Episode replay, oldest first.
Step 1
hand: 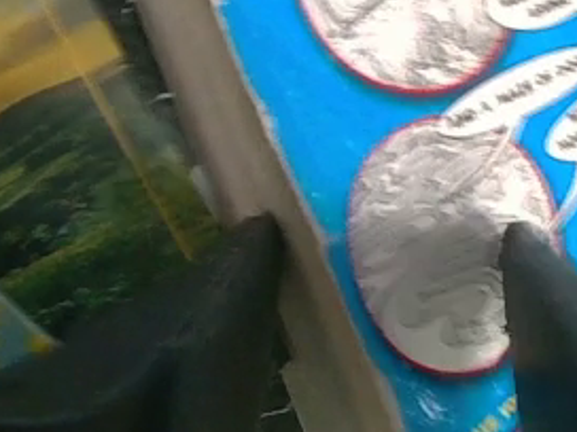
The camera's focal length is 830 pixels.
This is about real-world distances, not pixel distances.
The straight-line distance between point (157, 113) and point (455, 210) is 0.06 m.
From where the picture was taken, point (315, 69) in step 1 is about 0.13 m away.
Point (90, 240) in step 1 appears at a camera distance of 0.15 m.
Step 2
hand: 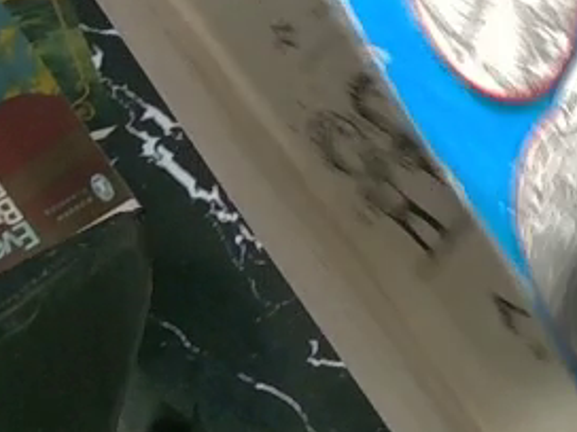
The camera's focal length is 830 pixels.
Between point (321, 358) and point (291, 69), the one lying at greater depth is point (321, 358).
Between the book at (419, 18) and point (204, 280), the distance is 0.28 m.
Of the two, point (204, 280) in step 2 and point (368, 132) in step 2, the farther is point (204, 280) in step 2.
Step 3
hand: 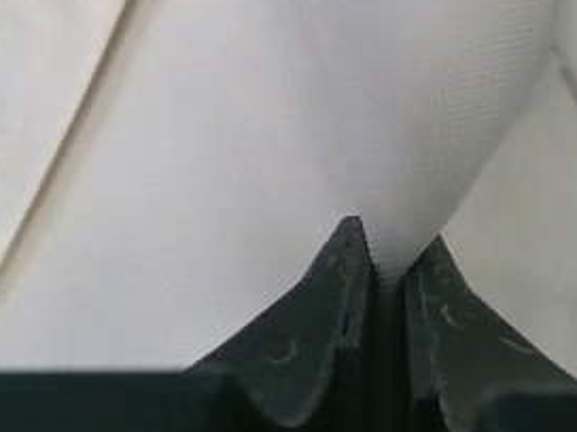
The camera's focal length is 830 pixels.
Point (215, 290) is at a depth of 0.24 m.
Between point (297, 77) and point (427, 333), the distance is 0.14 m.
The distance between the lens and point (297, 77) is 0.22 m.
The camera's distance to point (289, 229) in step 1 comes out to 0.14 m.
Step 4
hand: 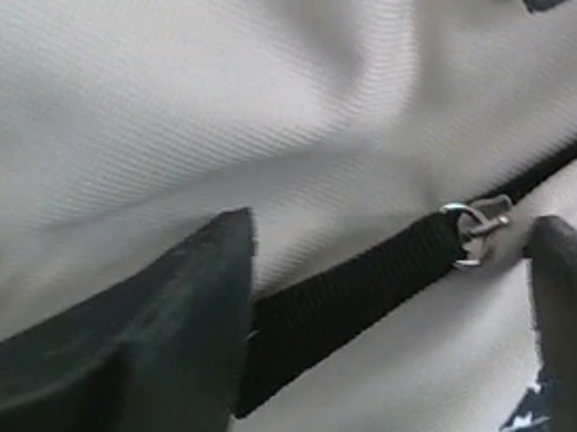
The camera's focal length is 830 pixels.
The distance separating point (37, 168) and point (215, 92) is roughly 0.03 m.
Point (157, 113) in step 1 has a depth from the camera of 0.15 m.
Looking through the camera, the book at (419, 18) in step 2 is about 0.12 m away.
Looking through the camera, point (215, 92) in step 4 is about 0.14 m away.
